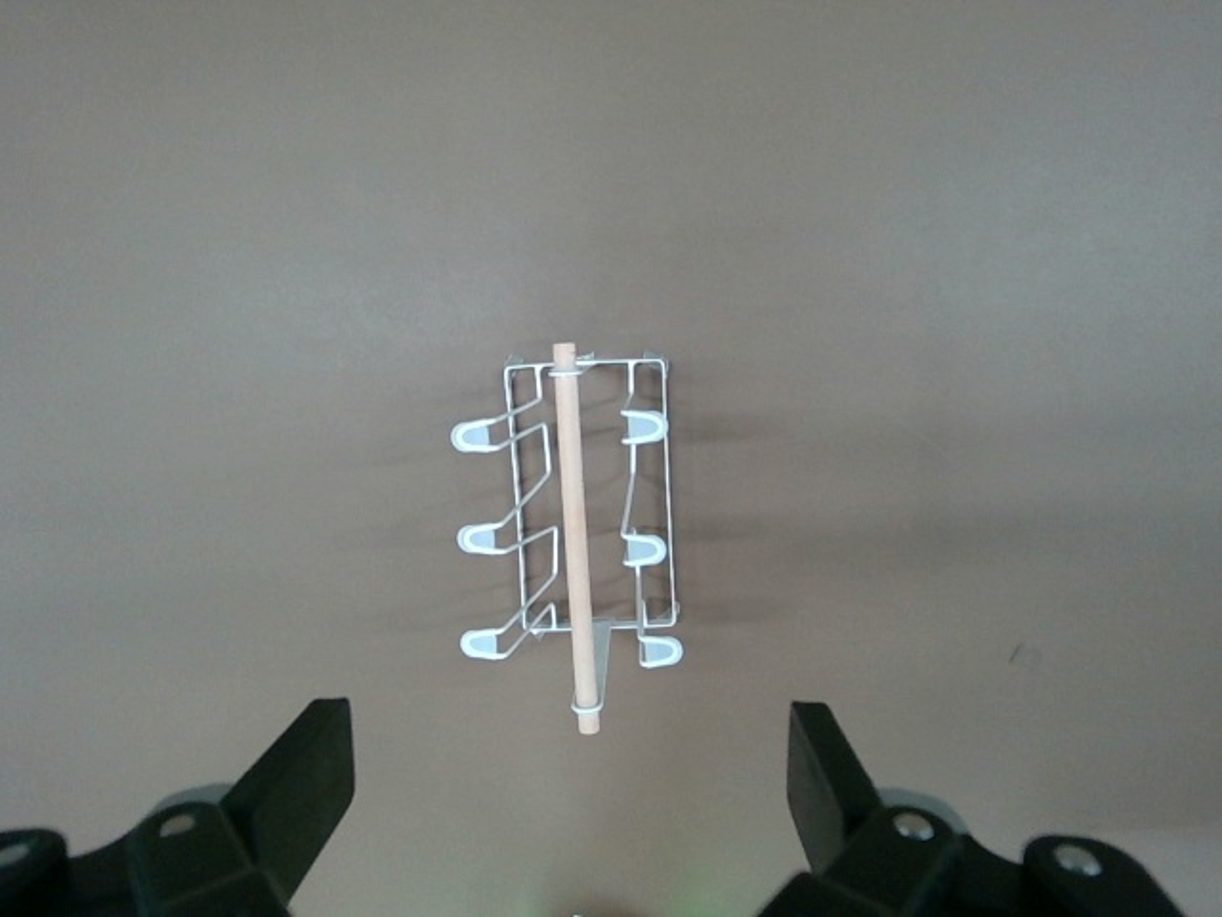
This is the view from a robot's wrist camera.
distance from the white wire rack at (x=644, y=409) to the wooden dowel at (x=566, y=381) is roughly 18.7 centimeters
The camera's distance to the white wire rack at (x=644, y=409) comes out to 62.2 centimeters.
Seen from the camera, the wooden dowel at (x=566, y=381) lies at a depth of 44.3 centimeters.
